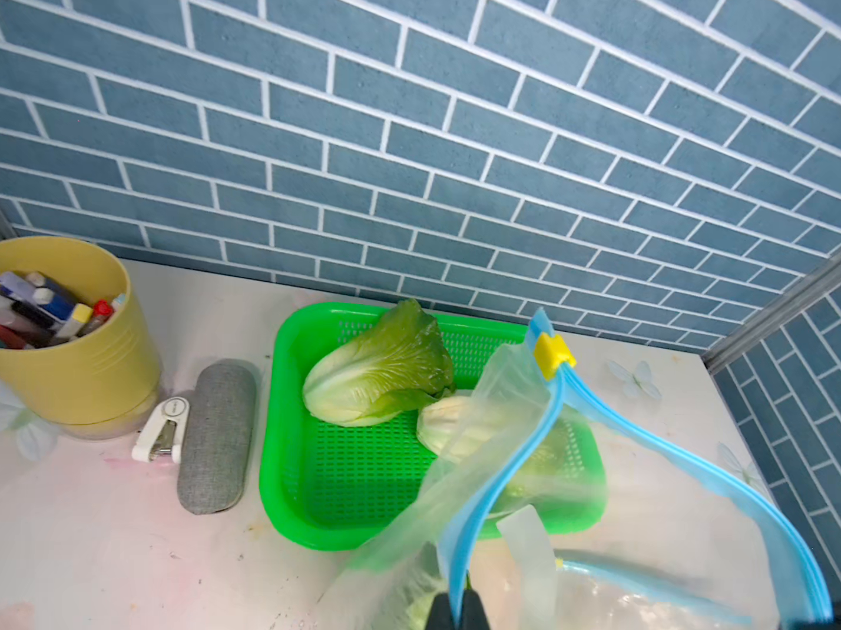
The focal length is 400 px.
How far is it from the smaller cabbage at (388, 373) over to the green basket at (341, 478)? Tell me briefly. Best guess: 5.2 in.
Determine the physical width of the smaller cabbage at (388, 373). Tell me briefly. About 3.8 in across.
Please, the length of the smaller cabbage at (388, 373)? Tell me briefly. About 6.5 in.
